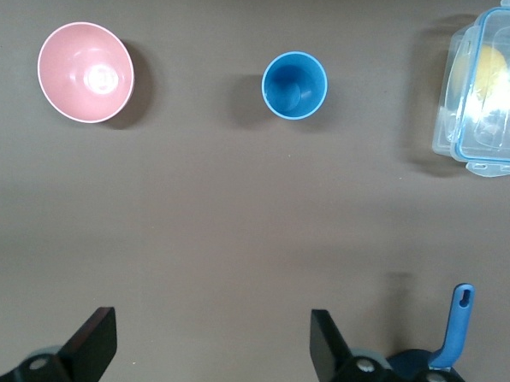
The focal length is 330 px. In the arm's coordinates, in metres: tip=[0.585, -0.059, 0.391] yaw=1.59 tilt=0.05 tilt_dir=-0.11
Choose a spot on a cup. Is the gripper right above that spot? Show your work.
Cup: at (293, 79)
Going straight down, the gripper lands at: (231, 192)
Offset right in the image ≈ 0.098 m
Offset up in the image ≈ 0.176 m
Image right, in the arm's axes = (cos(yaw), sin(yaw)) = (cos(1.59), sin(1.59)) = (-0.019, 1.000)
Image up, in the arm's axes = (-sin(yaw), cos(yaw)) = (-1.000, -0.019)
Move = offset right × image right + offset up × image up = 0.098 × (-0.019, 1.000) + 0.176 × (-1.000, -0.019) = (-0.178, 0.095) m
New position = tip + move = (0.585, -0.059) + (-0.178, 0.095) = (0.407, 0.036) m
Distance to move = √((-0.178)² + 0.095²) = 0.202 m
Lined up (within 0.02 m)? 0.202 ≥ 0.02, so no
